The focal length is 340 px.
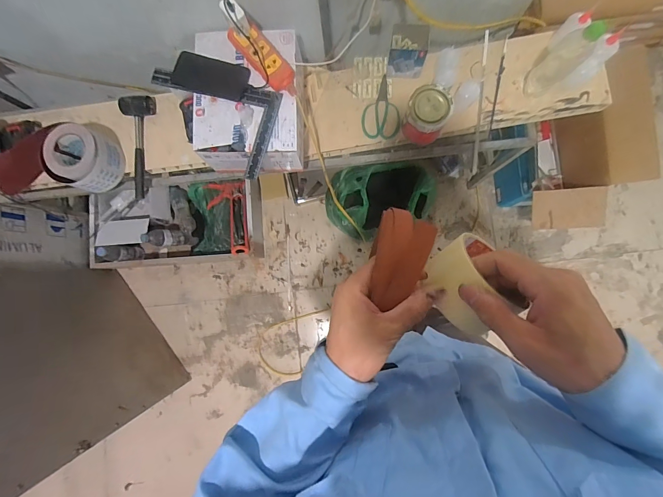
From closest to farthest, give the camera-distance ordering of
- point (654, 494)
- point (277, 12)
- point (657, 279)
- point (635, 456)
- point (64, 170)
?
1. point (654, 494)
2. point (635, 456)
3. point (277, 12)
4. point (64, 170)
5. point (657, 279)

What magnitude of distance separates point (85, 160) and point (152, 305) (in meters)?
0.73

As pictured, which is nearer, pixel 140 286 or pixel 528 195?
pixel 528 195

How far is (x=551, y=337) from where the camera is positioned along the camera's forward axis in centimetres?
24.1

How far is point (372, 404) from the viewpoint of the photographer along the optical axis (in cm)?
35.1

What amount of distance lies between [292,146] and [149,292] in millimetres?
1012

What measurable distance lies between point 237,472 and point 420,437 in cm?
16.6

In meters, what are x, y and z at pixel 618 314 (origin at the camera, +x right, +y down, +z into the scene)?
(1.053, 0.241, 1.251)

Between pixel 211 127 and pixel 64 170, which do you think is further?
pixel 64 170

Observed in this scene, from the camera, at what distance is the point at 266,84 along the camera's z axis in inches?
27.88

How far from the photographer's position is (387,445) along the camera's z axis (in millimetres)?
290

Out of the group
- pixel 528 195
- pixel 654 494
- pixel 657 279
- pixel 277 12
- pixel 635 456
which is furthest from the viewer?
pixel 657 279

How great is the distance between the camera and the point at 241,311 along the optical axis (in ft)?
4.43

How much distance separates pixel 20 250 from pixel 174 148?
1.886 feet

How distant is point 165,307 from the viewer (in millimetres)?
1373

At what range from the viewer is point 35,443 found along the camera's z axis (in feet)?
2.39

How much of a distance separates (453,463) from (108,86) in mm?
1367

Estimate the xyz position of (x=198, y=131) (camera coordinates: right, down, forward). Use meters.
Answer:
(-0.286, -0.251, 0.728)

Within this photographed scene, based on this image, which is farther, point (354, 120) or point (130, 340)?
point (130, 340)

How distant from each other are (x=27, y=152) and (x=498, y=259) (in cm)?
116.5

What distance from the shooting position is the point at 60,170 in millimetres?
807

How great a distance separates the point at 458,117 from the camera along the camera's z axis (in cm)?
84.0

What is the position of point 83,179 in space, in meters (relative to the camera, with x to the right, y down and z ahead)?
(-0.605, -0.168, 0.829)
